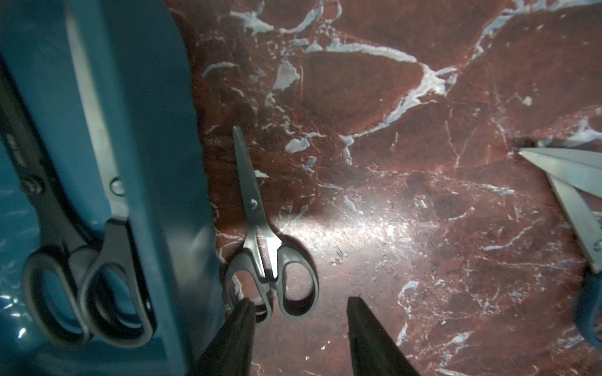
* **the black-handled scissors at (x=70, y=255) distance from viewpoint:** 4.7 inches
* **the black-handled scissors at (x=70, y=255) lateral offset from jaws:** 5.2 inches left
